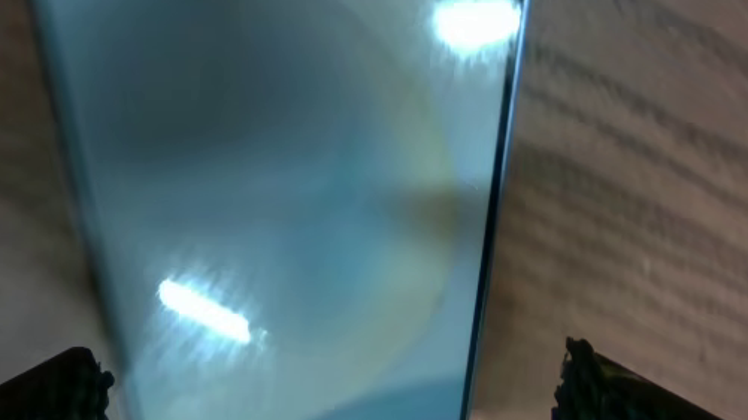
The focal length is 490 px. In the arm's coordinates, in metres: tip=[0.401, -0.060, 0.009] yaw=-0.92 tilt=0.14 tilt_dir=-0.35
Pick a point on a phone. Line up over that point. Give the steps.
Phone: pixel (282, 65)
Spot straight below the gripper: (323, 327)
Gap right in the picture ≈ -0.008 m
Gap up in the picture ≈ 0.057 m
Picture right, in the arm's axes = (cos(yaw), sin(yaw)) = (cos(-0.92), sin(-0.92)) = (0.606, -0.796)
Picture up, in the arm's axes = (-sin(yaw), cos(yaw)) = (0.796, 0.606)
Move = gap right × picture right + gap up × picture up = -0.008 × (0.606, -0.796) + 0.057 × (0.796, 0.606) = (0.041, 0.041) m
New position = tip + move = (0.401, -0.060) + (0.041, 0.041) = (0.442, -0.019) m
Length of the move = √(0.041² + 0.041²) = 0.058 m
Lined up already (within 0.02 m)? 0.058 ≥ 0.02, so no
